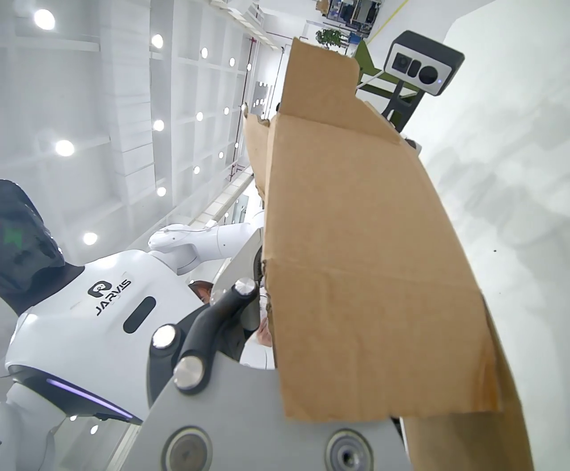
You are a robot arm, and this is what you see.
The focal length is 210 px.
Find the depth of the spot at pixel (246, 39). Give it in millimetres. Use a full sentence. From the lens, the spot at pixel (246, 39) is about 5511 mm away.
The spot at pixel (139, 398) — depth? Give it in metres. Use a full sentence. The camera is separated from the spot at pixel (139, 398) by 0.314 m.
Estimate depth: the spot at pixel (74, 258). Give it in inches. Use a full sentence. Relative to the camera, the spot at pixel (74, 258) sits at a depth of 134.8 in.
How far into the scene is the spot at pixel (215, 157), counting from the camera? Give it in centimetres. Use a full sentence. The distance from the camera to the spot at pixel (215, 157) is 618.2 cm.
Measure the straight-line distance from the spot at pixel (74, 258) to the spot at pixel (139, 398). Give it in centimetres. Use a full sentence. Taking depth into account, the spot at pixel (74, 258) and the spot at pixel (139, 398) are 458.0 cm apart.
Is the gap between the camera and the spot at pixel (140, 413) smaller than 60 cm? Yes.
